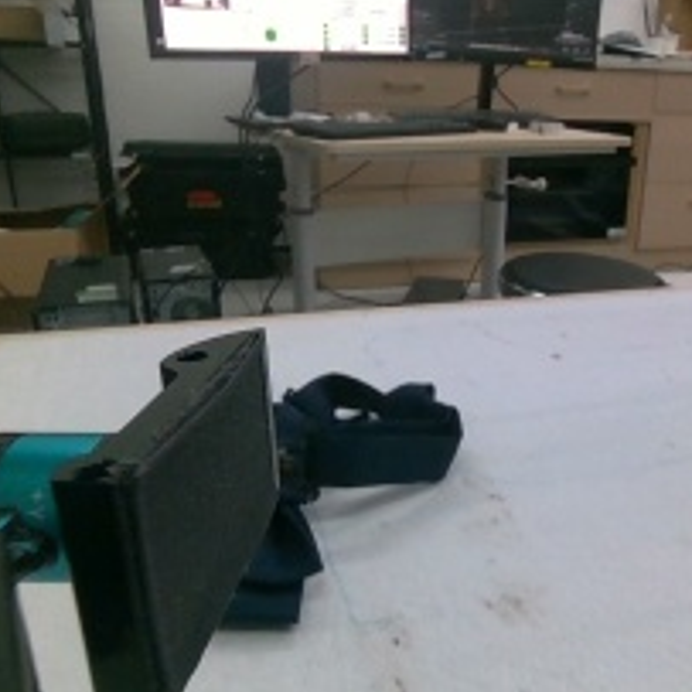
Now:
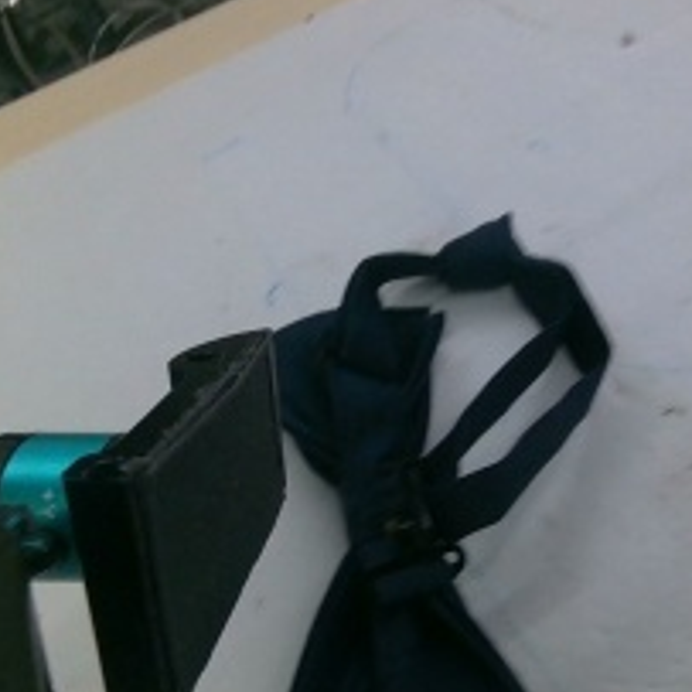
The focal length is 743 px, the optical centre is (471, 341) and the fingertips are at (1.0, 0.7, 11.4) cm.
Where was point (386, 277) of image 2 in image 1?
[342, 402]
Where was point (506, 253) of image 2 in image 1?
[423, 400]
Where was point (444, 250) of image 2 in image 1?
[384, 393]
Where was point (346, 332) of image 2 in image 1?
[315, 430]
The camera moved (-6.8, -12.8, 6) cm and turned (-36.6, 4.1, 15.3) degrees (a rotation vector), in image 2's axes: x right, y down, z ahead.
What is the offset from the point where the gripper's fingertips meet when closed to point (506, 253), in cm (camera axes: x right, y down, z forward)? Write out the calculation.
In image 1: (423, 400)
Lens distortion: small
Without the rotation = (423, 400) rotated by (36.6, -4.1, -15.3) degrees = (303, -97)
Disparity in y = -97 - 253 = -350 px
Pixels from centre = -97 - 341 = -438 px
Depth = (focal length * move down - pixels from centre * move ahead) / disparity = (743 * (-12.8) - (-438) * 6) / (-350) = (-9510.4 - (-2628)) / (-350) = -6882.4 / (-350) = 19.7 cm
Right of the camera = (x - centre x) * depth / focal length = (506 - 471) * 19.7 / 743 = 0.9 cm
Down from the camera = (y - centre y) * depth / focal length = (253 - 341) * 19.7 / 743 = -2.3 cm
From the fingertips = (right, down, depth) - fingertips = (0.9, -2.3, 19.7) - (1.0, 0.7, 11.4) = (-0.1, -3.0, 8.3) cm
Between the fingers? no
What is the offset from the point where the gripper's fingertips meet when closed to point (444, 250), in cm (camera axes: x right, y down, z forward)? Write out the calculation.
In image 1: (384, 393)
Lens distortion: small
Without the rotation = (384, 393) rotated by (36.6, -4.1, -15.3) degrees = (256, -93)
Disparity in y = -93 - 250 = -343 px
Pixels from centre = -93 - 341 = -434 px
Depth = (focal length * move down - pixels from centre * move ahead) / disparity = (743 * (-12.8) - (-434) * 6) / (-343) = (-9510.4 - (-2604)) / (-343) = -6906.4 / (-343) = 20.1 cm
Right of the camera = (x - centre x) * depth / focal length = (444 - 471) * 20.1 / 743 = -0.7 cm
Down from the camera = (y - centre y) * depth / focal length = (250 - 341) * 20.1 / 743 = -2.5 cm
From the fingertips = (right, down, depth) - fingertips = (-0.7, -2.5, 20.1) - (1.0, 0.7, 11.4) = (-1.7, -3.2, 8.7) cm
Between the fingers? no
